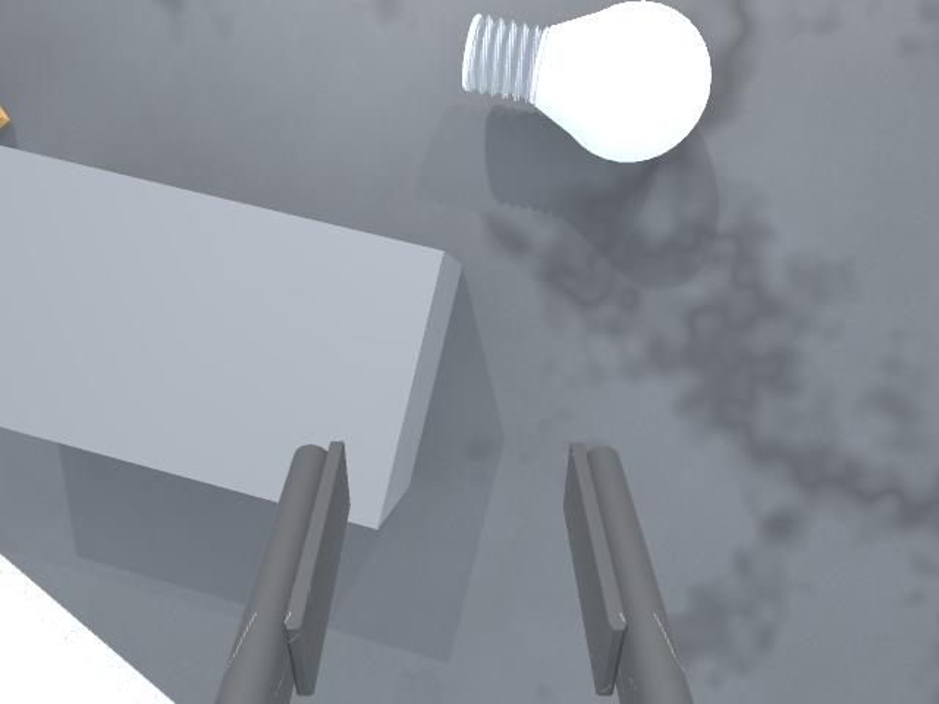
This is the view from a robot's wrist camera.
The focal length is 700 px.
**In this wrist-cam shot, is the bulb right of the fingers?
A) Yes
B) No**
A

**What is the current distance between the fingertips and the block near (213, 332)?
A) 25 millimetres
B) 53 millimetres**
B

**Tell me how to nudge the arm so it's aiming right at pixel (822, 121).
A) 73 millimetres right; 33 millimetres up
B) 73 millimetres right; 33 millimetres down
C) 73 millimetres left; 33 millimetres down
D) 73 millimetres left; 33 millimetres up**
A

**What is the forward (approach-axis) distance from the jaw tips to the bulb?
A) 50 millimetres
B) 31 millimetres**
A

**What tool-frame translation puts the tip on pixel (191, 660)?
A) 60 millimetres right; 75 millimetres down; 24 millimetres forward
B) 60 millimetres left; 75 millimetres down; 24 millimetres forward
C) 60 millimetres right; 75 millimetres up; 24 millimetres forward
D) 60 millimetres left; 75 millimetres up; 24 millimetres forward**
B

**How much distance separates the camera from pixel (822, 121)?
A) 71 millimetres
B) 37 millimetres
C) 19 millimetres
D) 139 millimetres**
D

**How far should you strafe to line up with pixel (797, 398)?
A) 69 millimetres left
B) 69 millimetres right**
B

